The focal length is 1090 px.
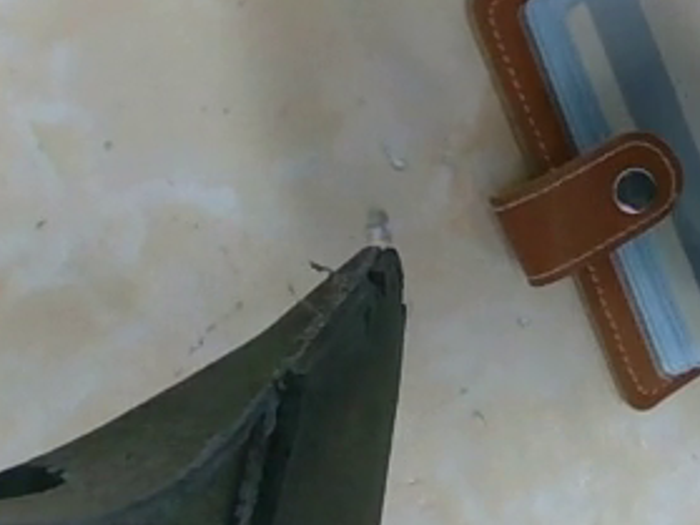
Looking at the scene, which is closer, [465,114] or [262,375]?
[262,375]

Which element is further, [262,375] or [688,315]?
[688,315]

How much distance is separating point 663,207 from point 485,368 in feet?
0.172

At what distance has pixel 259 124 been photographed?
22.1cm

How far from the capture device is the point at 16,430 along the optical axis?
21.5 cm

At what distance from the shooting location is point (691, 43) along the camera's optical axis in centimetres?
23.6

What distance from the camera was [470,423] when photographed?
0.240m

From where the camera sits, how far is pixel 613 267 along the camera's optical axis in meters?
0.240

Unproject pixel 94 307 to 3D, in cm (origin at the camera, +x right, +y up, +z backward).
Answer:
(-4.6, -0.8, -21.7)

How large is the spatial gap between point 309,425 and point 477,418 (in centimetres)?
14.6

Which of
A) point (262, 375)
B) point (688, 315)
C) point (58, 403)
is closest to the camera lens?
point (262, 375)

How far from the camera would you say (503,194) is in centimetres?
22.5

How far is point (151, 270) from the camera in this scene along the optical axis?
0.219m

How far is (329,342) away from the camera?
0.112m

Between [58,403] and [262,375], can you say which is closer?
[262,375]

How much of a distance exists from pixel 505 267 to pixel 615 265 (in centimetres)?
2.5

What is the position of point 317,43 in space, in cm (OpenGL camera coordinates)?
(-0.6, 4.4, -22.3)

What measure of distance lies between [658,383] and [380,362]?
0.133 m

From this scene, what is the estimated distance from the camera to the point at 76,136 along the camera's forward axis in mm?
212

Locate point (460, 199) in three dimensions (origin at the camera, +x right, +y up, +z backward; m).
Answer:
(0.024, 0.014, -0.234)

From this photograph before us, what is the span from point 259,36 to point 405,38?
3.0cm

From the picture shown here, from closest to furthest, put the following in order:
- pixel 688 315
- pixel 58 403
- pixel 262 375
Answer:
pixel 262 375
pixel 58 403
pixel 688 315

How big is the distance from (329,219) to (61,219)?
5.0 centimetres
